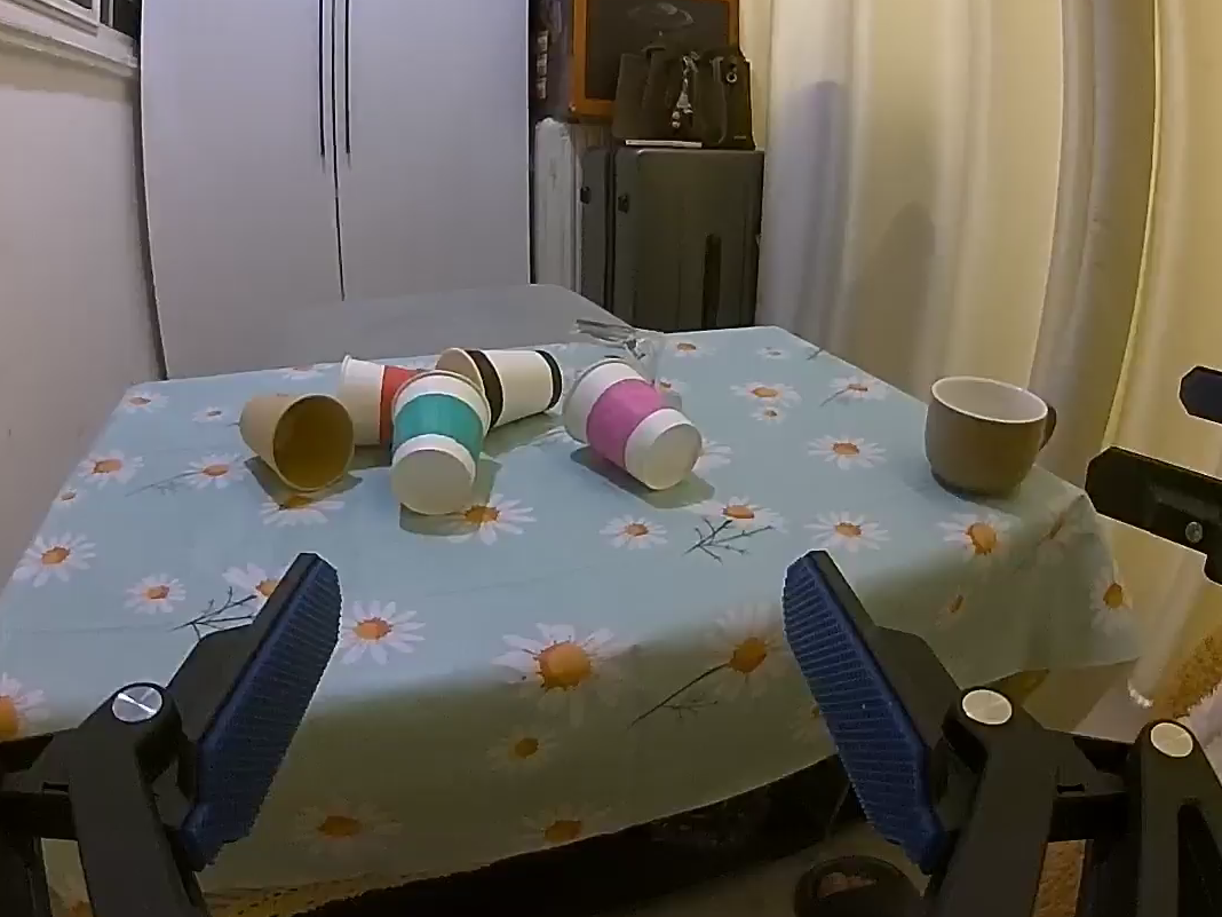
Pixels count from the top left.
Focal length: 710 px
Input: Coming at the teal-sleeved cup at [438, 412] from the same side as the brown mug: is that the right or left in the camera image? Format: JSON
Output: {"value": "right"}
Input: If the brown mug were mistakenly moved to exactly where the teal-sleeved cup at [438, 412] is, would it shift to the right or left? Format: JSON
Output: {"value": "left"}
